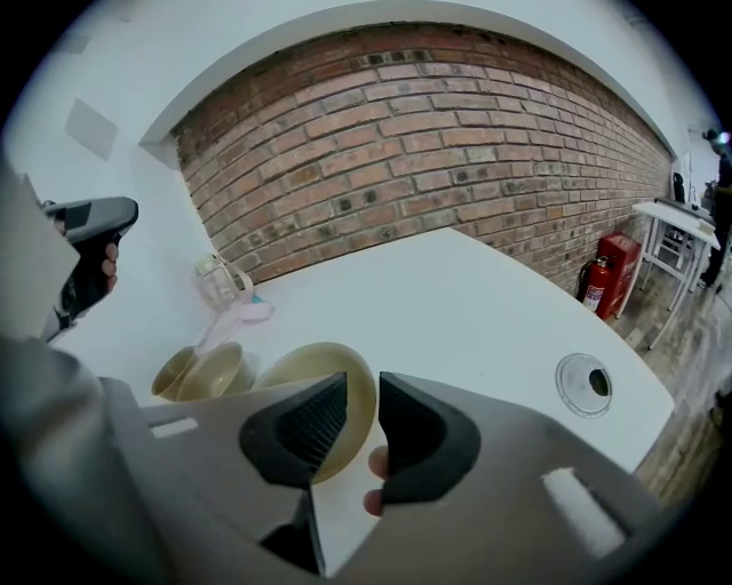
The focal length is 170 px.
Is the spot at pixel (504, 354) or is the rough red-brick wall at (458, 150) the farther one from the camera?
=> The rough red-brick wall at (458, 150)
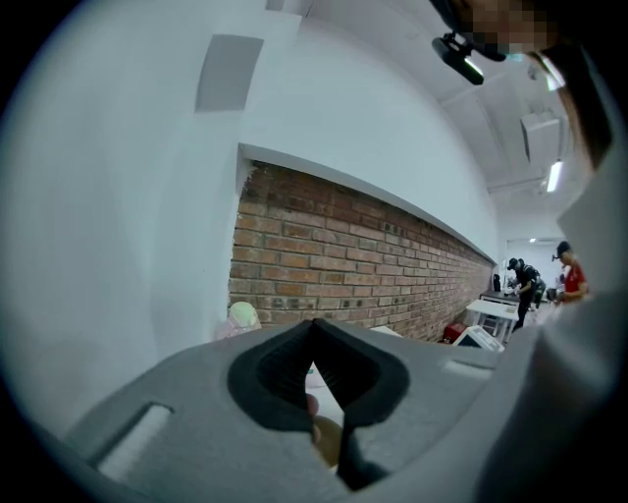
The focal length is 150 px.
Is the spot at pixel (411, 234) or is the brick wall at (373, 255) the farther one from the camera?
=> The spot at pixel (411, 234)
